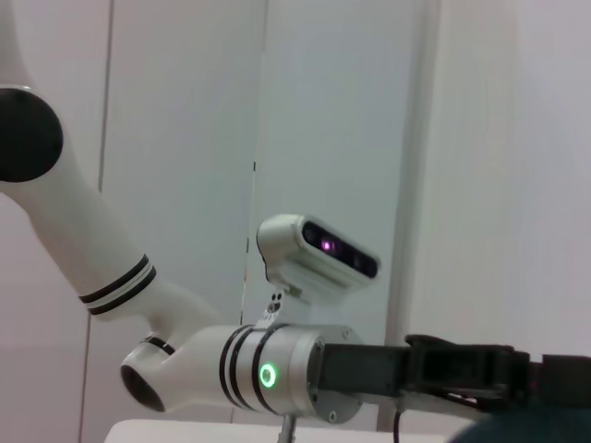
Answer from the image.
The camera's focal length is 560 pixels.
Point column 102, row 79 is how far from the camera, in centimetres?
132.1 centimetres.

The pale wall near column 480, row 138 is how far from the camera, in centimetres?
102.5 centimetres.

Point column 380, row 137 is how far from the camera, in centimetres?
131.6 centimetres.

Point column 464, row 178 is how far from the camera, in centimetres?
107.7 centimetres.

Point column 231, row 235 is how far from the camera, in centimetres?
135.7 centimetres.

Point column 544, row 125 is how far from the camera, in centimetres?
83.0 centimetres.

